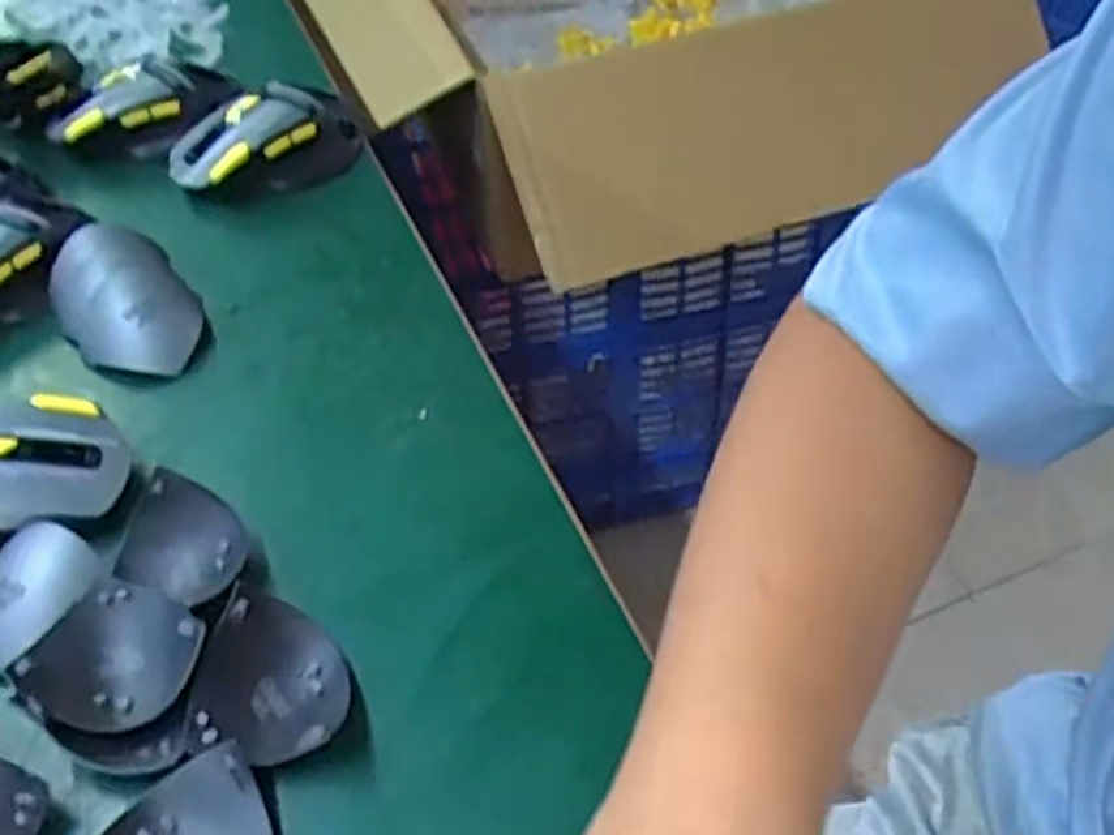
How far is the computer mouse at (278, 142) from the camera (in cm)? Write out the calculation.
Opposite edges: (169, 168), (362, 131)
Actual size ≈ 12.0 cm
Size in pixels = √((362 - 169)² + (168 - 131)²) = 197 px
Focal length ≈ 1040 px
Distance = focal length × actual size / size in pixels = 1040 × 12.0 / 197 = 63.4 cm
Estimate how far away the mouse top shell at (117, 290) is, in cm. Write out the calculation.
Opposite edges: (49, 300), (201, 300)
Actual size ≈ 7.8 cm
Size in pixels = 201 - 49 = 152 px
Distance = focal length × actual size / size in pixels = 1040 × 7.8 / 152 = 53.4 cm
